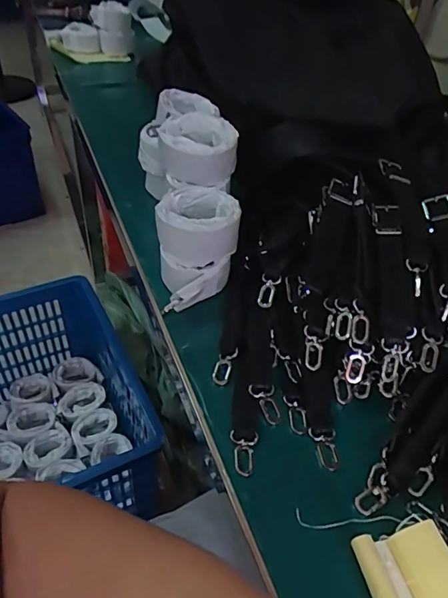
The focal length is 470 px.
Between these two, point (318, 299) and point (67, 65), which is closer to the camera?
point (318, 299)

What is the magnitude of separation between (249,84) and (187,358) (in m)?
0.394

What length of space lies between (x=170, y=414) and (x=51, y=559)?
0.829m

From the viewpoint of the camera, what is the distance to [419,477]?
0.421 meters

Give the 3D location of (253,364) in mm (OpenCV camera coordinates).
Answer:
(31, 70, 504)

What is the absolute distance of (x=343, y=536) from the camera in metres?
0.381

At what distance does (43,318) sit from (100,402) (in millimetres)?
240

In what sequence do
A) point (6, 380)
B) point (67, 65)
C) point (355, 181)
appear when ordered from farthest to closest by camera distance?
point (67, 65)
point (6, 380)
point (355, 181)

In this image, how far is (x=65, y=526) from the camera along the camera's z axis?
28.7cm

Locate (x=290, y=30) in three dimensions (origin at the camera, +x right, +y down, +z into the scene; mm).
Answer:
(92, -371, 645)

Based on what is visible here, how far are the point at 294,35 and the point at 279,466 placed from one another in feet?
1.872

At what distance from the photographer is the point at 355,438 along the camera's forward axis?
0.446m

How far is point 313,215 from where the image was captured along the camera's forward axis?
0.560 m

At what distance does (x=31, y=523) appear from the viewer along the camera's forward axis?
29.5 centimetres

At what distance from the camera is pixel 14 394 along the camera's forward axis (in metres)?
1.145

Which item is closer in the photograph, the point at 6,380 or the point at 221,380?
the point at 221,380

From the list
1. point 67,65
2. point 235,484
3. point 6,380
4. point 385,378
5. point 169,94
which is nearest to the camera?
point 235,484

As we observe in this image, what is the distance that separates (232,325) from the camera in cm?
53.8

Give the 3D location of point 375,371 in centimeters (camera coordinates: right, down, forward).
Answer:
(15.5, 7.4, 47.6)

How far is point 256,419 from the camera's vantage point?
18.07 inches

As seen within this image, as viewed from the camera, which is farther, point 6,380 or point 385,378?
point 6,380

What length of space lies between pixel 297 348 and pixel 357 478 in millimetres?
137

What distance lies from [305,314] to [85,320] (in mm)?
711
